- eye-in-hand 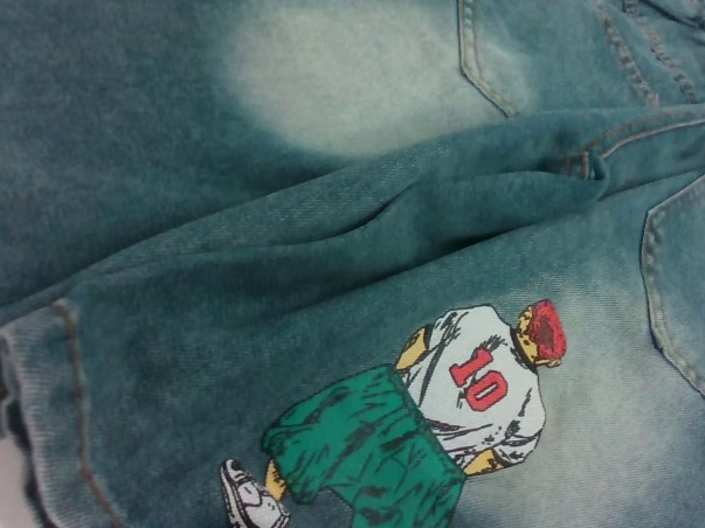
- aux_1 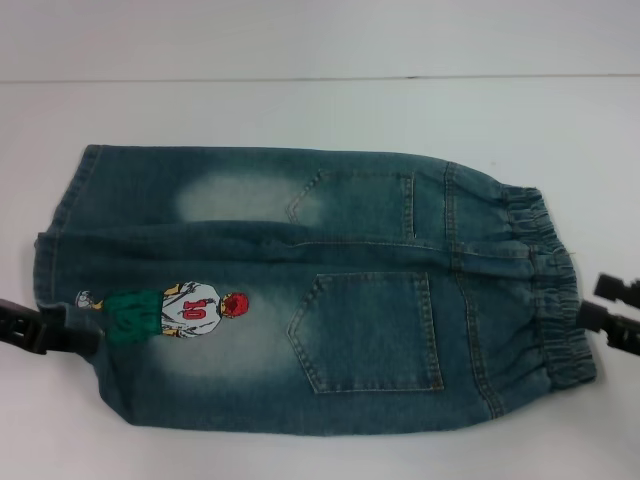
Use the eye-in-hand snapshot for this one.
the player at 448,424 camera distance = 25 centimetres.
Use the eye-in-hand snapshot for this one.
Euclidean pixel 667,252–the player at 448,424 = 16 centimetres.
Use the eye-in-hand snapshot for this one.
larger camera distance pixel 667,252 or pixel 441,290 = Pixel 667,252.
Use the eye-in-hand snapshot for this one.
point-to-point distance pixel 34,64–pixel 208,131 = 6 centimetres.
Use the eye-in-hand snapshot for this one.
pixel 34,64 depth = 23 centimetres.
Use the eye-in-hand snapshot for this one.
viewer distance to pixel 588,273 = 30 centimetres.
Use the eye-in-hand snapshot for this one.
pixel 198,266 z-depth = 20 centimetres.
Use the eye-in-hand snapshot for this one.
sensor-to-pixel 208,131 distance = 25 centimetres.
